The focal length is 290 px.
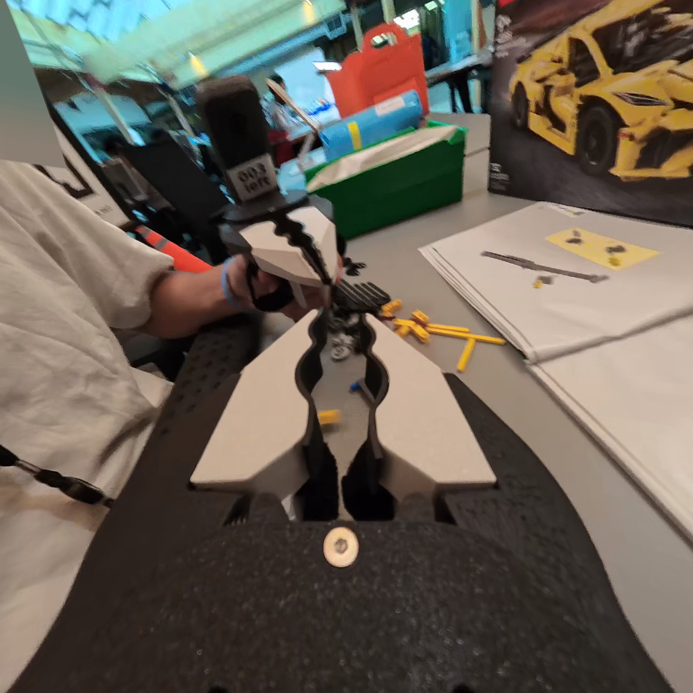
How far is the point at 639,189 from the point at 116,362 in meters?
0.596

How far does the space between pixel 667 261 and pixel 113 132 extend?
7207 millimetres

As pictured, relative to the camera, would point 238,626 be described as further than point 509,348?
No

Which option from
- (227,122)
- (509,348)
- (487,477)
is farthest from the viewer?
(509,348)

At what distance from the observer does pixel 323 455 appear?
0.231 meters

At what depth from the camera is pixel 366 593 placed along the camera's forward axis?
0.044 meters

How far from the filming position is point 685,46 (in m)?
0.237

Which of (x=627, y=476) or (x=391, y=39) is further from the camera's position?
(x=391, y=39)

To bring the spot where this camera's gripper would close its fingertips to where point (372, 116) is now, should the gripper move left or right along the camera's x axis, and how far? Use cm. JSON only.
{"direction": "right", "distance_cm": 9.4}

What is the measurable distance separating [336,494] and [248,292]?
0.227 metres

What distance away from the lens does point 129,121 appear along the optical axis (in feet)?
16.290

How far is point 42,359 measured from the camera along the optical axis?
261 millimetres

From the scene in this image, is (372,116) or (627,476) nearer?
(627,476)

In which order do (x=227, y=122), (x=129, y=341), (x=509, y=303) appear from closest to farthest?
(x=227, y=122) → (x=509, y=303) → (x=129, y=341)

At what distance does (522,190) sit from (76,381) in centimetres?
60.3

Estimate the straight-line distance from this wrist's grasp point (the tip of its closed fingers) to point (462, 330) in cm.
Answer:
16.7

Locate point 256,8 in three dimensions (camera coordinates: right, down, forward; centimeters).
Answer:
(-146.3, -549.6, 472.2)

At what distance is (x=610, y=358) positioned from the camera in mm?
210

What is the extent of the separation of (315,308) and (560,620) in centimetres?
24.8

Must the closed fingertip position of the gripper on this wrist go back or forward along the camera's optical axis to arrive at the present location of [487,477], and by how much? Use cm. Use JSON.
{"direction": "back", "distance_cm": 8.8}

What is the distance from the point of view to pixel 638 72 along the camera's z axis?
0.268 metres

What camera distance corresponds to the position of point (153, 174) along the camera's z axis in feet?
3.703

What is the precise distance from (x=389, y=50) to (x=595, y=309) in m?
1.332

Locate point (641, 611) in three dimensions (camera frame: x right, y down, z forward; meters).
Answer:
(0.129, 0.116, 0.127)

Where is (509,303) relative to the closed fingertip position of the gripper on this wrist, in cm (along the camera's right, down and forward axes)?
(15.7, -2.6, 12.6)

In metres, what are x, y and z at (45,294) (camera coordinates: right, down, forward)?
(-0.290, -0.050, 0.280)

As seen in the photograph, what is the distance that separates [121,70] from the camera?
4.719 meters
